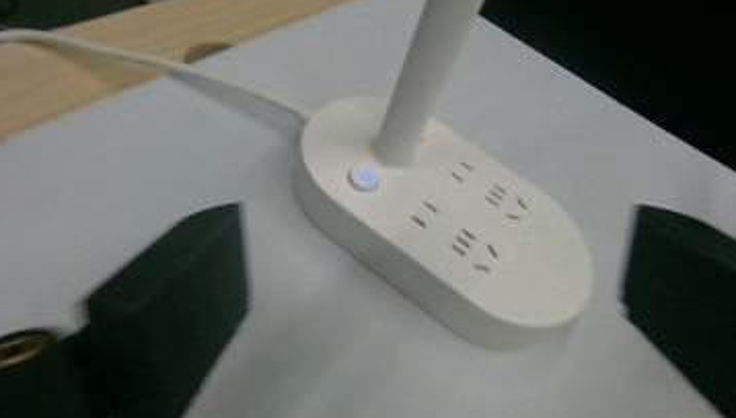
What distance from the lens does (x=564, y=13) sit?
0.506 meters

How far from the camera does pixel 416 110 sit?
0.216m

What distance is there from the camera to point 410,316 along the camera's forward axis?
0.746ft

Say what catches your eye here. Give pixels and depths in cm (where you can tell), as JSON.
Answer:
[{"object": "white cord", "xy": [146, 62]}, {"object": "small button", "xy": [364, 178], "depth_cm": 23.3}]

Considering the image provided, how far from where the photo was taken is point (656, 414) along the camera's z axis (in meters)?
0.226

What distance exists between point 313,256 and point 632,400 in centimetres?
18.4

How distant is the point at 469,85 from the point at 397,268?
0.210 meters

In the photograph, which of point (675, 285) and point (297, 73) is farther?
point (297, 73)

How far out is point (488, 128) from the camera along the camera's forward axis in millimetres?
339

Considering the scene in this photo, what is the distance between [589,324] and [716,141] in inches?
14.72

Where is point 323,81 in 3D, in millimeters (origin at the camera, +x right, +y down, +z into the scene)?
(-32, -94, 327)

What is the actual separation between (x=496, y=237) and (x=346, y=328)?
90mm

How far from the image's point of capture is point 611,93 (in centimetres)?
51.2

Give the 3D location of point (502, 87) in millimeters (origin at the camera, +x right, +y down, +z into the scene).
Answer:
(118, -106, 380)

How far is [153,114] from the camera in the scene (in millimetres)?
268

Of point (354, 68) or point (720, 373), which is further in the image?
point (354, 68)

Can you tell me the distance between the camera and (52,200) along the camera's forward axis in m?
0.220

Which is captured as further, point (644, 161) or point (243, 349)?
point (644, 161)
